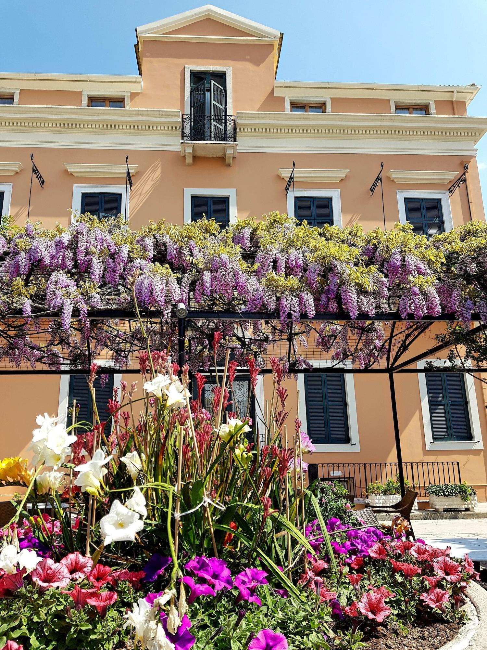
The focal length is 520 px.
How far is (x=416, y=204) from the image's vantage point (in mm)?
11164

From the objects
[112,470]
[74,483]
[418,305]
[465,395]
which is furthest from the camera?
[465,395]

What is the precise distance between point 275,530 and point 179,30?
12.6 metres

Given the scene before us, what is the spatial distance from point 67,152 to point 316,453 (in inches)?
309

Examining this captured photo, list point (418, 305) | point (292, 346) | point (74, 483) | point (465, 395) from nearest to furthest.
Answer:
point (74, 483) < point (418, 305) < point (292, 346) < point (465, 395)

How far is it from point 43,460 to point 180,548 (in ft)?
1.69

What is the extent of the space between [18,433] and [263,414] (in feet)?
28.1

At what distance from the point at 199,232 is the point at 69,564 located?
4.50 meters

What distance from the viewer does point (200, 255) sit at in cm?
550

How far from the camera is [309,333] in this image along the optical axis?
823 cm

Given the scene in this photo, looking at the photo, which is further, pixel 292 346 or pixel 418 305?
pixel 292 346

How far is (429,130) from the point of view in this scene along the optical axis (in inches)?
448

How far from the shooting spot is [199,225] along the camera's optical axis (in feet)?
18.9

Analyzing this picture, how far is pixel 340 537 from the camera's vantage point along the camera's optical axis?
243 cm

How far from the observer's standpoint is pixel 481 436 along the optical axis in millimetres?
10266

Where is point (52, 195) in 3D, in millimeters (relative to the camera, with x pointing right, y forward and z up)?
(-3847, 10516, 2594)

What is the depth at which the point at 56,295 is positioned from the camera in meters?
5.21

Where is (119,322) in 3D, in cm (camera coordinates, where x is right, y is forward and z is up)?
(-172, 728, 3)

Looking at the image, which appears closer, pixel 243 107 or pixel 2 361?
pixel 2 361

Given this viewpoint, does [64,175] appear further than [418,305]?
Yes

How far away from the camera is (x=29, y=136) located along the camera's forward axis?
10.8 meters

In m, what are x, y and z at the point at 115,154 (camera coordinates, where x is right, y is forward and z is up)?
(-2.66, 10.84, 3.54)

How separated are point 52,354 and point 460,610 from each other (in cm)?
618
